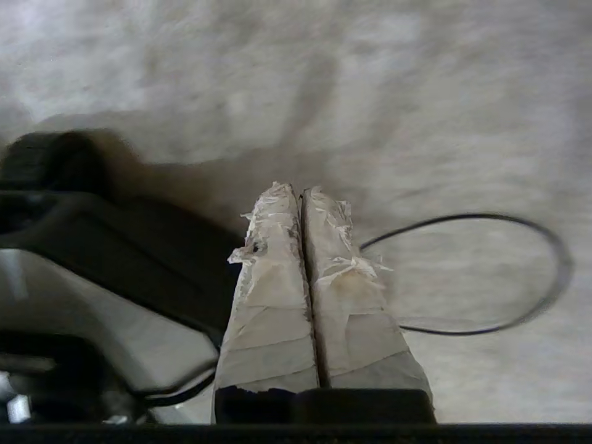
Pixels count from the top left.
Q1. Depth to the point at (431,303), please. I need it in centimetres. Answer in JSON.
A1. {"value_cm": 59.1}

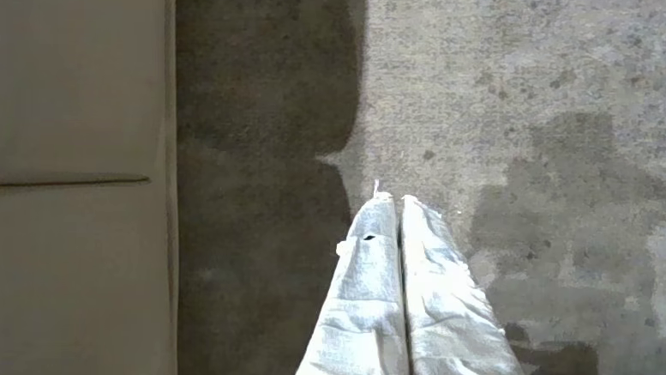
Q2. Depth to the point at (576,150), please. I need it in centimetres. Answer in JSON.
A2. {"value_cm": 51.8}

